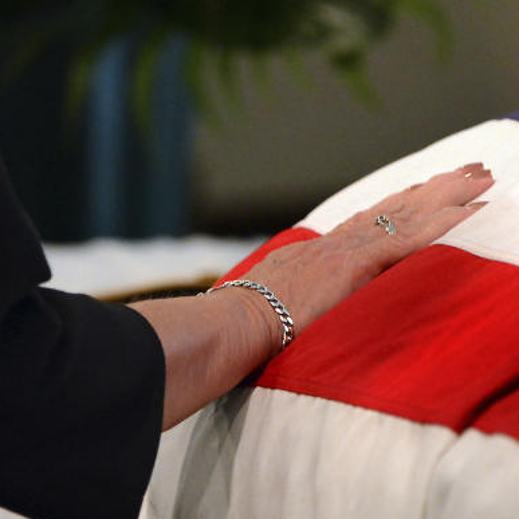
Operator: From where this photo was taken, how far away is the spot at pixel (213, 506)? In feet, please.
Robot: 4.5 feet
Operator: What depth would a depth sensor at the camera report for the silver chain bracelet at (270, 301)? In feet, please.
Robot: 4.6 feet
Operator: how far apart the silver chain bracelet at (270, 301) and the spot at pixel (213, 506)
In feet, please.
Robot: 0.5 feet
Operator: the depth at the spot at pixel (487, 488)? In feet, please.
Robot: 3.9 feet
